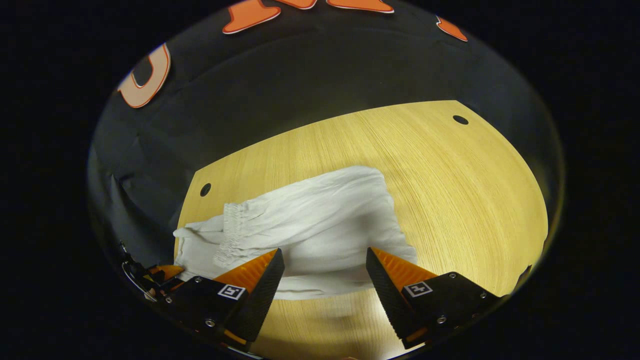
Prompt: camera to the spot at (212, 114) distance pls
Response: About 0.329 m.

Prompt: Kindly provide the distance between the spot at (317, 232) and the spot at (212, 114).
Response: About 0.437 m.

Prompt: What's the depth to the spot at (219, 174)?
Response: About 0.471 m.

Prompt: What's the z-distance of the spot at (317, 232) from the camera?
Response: About 0.233 m.

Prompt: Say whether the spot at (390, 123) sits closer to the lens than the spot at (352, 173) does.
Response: No.

